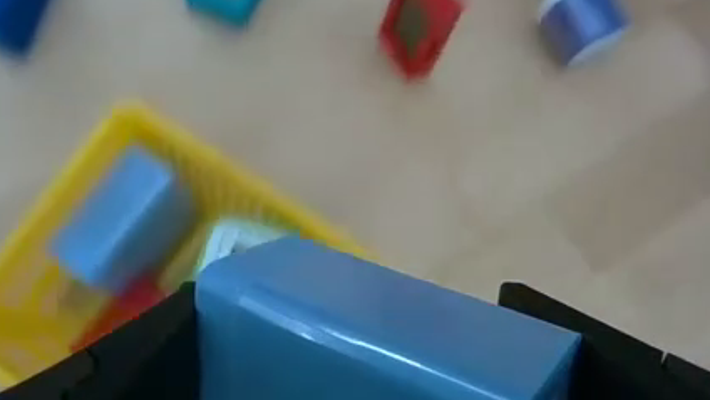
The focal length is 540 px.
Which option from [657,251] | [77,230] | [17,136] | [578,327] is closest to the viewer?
[578,327]

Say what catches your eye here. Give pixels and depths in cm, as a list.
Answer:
- light blue block (375, 382): 7.1 cm

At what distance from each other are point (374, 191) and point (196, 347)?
0.20 metres

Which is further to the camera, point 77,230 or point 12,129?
point 12,129

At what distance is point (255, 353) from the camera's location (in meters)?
0.08

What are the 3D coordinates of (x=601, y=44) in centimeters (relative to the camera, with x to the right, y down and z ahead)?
(12.6, -8.0, 29.3)

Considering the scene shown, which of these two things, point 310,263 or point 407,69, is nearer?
point 310,263

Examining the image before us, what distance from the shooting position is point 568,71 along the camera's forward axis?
0.31 m

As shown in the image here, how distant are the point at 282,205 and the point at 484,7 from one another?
17.9cm

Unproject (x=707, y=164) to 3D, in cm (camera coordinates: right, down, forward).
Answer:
(18.8, -1.9, 30.9)

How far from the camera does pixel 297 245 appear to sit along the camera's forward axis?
10.0 centimetres

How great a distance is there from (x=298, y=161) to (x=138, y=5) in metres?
0.13

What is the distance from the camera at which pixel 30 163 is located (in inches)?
10.25

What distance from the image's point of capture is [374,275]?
0.09 m

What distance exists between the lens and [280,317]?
77mm

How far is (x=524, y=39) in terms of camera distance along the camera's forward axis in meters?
0.31

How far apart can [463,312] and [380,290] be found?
0.043 feet

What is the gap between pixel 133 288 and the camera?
225 mm
